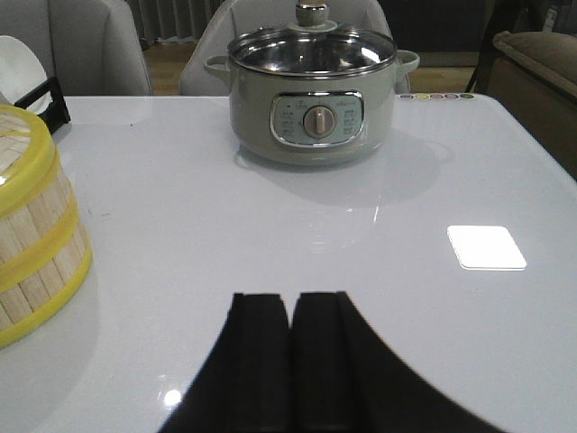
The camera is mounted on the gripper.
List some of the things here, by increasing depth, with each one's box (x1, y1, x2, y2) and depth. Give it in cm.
1. yellow wooden round container: [0, 106, 92, 347], 39.6 cm
2. green electric cooking pot: [205, 17, 419, 165], 54.8 cm
3. gray chair: [0, 0, 152, 96], 95.5 cm
4. brown cushion: [493, 32, 577, 97], 132.8 cm

